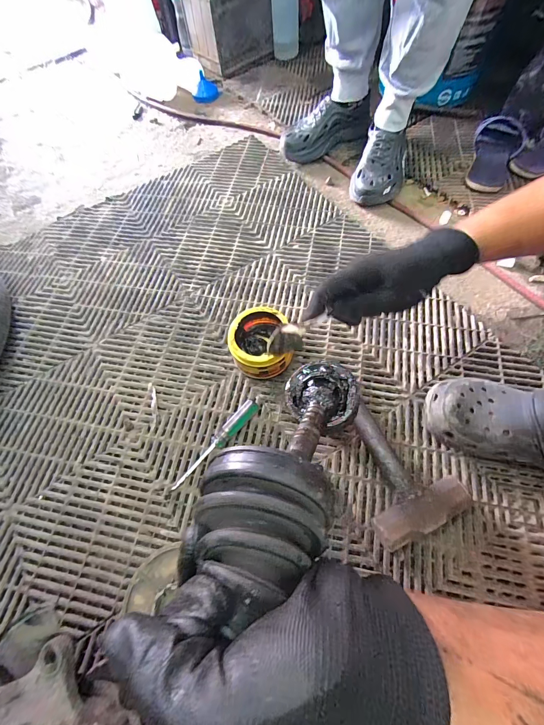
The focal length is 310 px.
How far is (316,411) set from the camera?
316mm

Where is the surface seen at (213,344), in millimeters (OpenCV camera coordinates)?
(-106, -32, 553)

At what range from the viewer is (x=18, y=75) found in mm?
1001

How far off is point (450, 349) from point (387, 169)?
435mm

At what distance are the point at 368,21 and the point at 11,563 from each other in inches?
42.37

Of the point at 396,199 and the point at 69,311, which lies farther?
the point at 396,199

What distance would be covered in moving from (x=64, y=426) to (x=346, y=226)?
657 millimetres

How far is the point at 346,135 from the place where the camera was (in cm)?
76.6

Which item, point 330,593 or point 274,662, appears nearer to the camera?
point 274,662

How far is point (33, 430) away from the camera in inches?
19.30

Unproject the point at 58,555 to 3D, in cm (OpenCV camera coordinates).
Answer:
(-29.0, 26.2, 41.7)

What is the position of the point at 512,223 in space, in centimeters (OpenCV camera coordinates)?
(22.9, -13.2, 29.2)

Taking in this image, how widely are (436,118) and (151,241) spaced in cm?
78.7

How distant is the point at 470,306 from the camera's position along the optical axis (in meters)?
0.572

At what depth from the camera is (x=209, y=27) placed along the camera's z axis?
823mm

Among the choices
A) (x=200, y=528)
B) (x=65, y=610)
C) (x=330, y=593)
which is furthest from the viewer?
(x=65, y=610)

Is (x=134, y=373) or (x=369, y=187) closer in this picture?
(x=134, y=373)

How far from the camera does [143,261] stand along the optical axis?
2.117 feet

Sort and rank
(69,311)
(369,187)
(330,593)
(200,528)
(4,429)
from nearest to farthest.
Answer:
(330,593), (200,528), (4,429), (69,311), (369,187)

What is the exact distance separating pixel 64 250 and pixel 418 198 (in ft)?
2.624

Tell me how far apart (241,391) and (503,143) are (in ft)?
2.689

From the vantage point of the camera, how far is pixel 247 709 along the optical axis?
0.106m

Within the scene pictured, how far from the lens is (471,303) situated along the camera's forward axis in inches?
22.66
